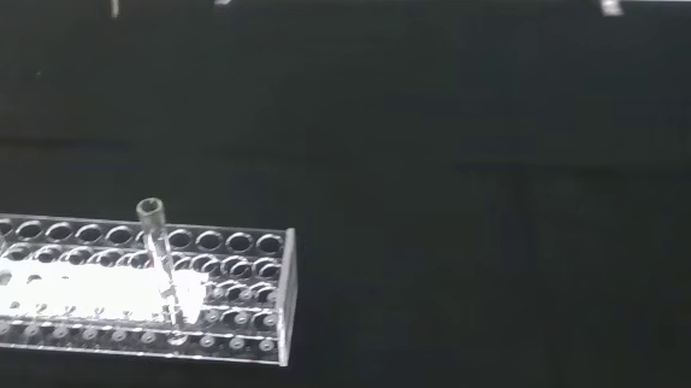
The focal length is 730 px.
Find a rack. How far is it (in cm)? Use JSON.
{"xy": [54, 301], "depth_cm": 57.4}
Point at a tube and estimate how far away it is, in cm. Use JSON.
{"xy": [153, 246], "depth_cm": 50.3}
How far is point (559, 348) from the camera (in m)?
0.58
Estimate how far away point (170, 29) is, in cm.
91.6
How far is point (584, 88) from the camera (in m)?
0.82
